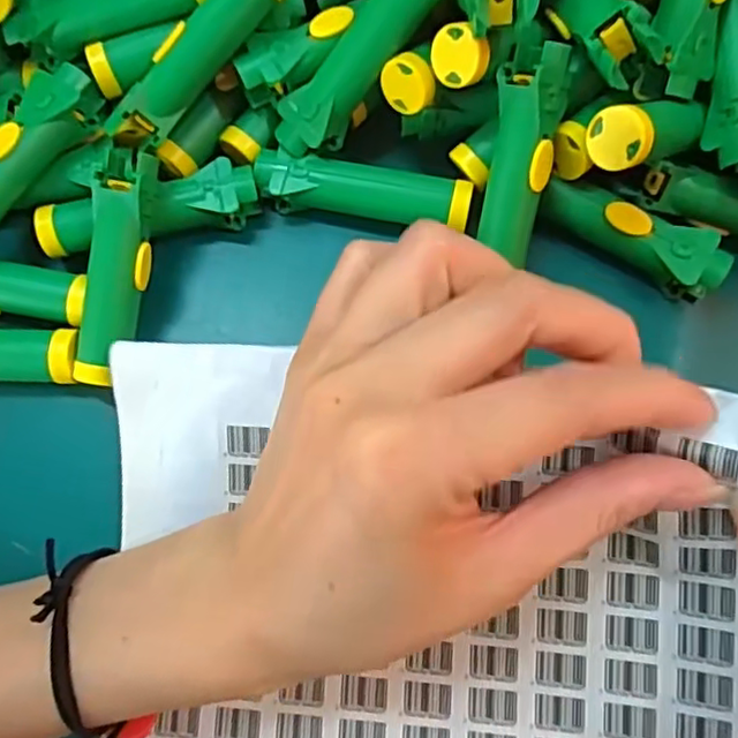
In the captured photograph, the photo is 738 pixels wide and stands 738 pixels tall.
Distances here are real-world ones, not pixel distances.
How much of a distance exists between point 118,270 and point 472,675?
0.18 metres

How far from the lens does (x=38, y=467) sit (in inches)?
16.29

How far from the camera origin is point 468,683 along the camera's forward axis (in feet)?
0.74

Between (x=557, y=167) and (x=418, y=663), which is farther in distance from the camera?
(x=557, y=167)

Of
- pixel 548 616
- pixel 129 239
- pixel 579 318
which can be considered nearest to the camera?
pixel 579 318

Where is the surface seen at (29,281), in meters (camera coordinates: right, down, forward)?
(-0.128, -0.033, 0.267)

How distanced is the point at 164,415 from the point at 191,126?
0.371ft

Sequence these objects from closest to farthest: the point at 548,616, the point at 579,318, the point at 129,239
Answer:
1. the point at 579,318
2. the point at 548,616
3. the point at 129,239

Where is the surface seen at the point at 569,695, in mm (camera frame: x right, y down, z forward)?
(61, 99, 221)

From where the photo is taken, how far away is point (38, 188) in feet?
0.85

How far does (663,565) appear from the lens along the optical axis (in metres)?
0.21

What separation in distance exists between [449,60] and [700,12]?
0.08 metres

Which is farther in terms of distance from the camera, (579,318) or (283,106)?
(283,106)

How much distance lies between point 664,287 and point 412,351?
0.456 ft

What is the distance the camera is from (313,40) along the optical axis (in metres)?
0.25

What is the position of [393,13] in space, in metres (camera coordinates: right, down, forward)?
(0.008, -0.120, 0.239)

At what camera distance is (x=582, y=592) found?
0.721 ft

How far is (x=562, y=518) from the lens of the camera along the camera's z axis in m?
0.18

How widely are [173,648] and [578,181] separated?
20.1 cm

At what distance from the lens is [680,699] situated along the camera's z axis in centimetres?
21.3

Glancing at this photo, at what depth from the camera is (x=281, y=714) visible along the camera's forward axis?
231 mm

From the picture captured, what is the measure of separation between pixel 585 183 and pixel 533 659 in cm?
16.2
